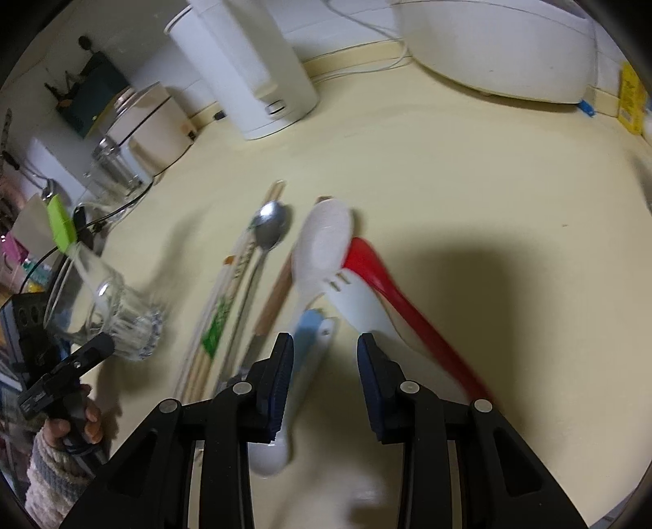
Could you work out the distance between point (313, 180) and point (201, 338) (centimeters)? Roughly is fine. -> about 17 centimetres
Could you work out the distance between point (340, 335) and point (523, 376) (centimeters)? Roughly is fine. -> about 11 centimetres
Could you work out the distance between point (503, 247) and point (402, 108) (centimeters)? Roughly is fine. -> about 21 centimetres
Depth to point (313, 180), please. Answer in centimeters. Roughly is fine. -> about 22 centimetres
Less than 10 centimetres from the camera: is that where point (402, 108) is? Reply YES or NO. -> NO
